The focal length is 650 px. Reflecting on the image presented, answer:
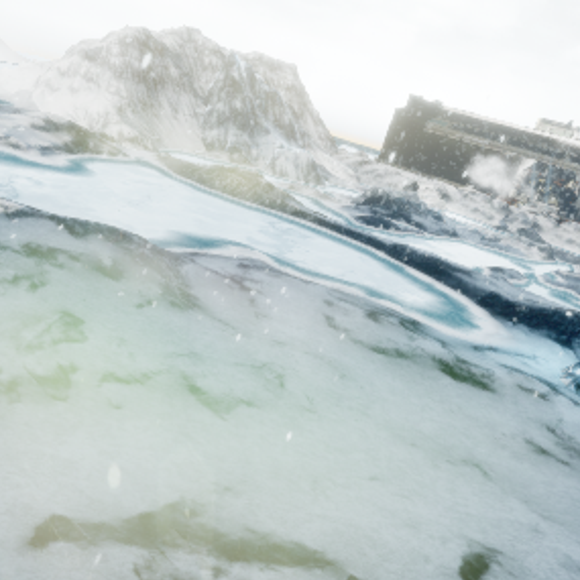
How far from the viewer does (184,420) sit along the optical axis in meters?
8.05

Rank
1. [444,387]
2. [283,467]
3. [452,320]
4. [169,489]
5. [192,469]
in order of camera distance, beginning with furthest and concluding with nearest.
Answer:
[452,320], [444,387], [283,467], [192,469], [169,489]

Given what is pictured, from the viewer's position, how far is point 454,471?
9.11 metres

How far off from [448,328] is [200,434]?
9.61 meters

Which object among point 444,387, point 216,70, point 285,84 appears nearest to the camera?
point 444,387

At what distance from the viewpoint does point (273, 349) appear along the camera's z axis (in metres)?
10.9

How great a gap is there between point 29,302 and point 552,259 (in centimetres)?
2643

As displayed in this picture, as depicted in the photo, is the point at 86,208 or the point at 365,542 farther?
the point at 86,208

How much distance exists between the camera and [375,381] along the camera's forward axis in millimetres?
11216

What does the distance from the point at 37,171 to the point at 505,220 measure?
26954 millimetres

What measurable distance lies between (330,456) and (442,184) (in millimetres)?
33938

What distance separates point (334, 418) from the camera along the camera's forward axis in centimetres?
936

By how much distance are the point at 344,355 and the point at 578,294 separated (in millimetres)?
15798

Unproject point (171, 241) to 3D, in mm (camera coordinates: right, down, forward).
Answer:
(-3060, -1294, 16382)

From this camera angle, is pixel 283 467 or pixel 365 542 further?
pixel 283 467

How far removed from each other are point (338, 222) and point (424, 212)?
7.86 m

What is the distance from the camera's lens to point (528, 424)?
11361mm

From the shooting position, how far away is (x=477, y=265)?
2591 cm

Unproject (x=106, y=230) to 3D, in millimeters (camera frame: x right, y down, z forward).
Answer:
(-3535, -1155, 12094)

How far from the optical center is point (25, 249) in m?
10.4

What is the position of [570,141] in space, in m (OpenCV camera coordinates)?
(17.31, -9.58, 42.87)

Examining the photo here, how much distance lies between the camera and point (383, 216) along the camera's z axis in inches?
1130

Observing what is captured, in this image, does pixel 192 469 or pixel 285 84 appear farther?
pixel 285 84
